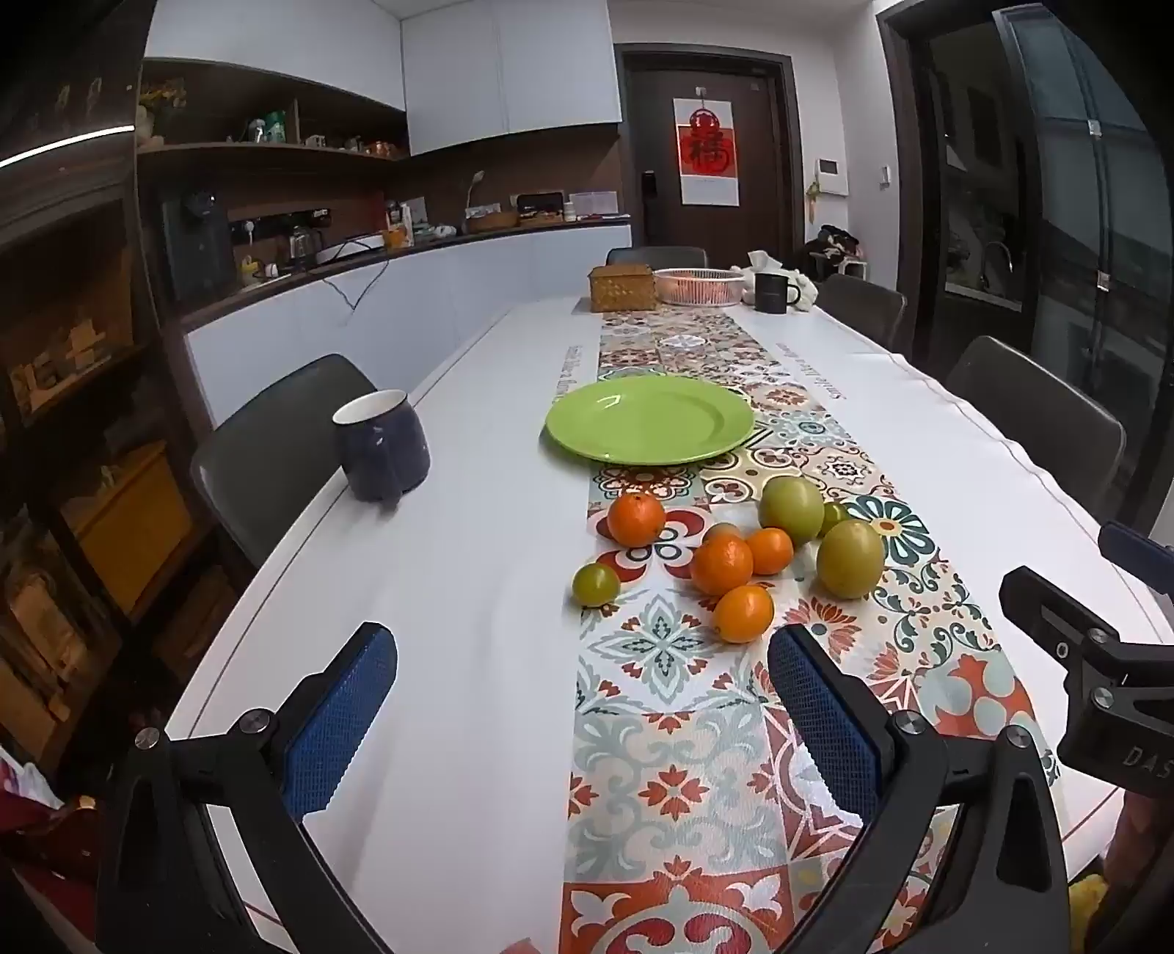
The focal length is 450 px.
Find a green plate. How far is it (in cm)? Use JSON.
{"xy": [646, 419], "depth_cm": 48.9}
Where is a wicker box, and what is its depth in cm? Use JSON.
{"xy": [617, 286], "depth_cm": 99.2}
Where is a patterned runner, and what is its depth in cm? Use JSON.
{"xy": [706, 829], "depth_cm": 15.8}
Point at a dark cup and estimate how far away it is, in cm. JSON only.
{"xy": [381, 442], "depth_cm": 36.0}
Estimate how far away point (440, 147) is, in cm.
157.1
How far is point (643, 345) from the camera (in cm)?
75.3
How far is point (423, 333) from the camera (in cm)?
167.5
